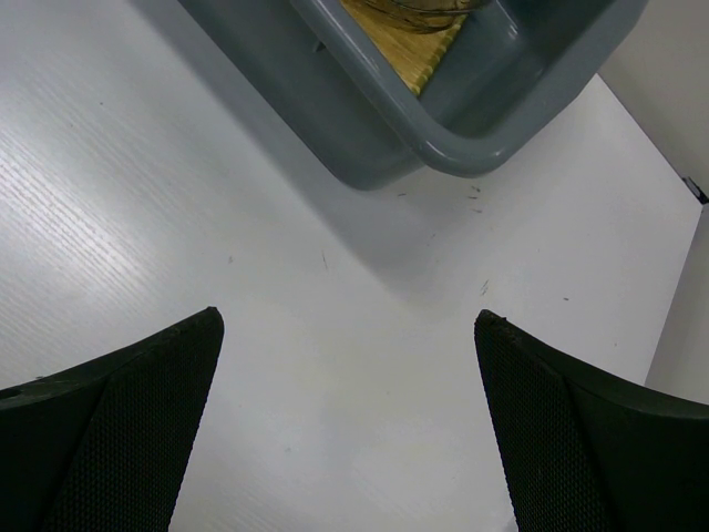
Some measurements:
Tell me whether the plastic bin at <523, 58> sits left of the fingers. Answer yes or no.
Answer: no
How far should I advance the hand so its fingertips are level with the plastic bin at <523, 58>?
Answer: 0.377 m more.
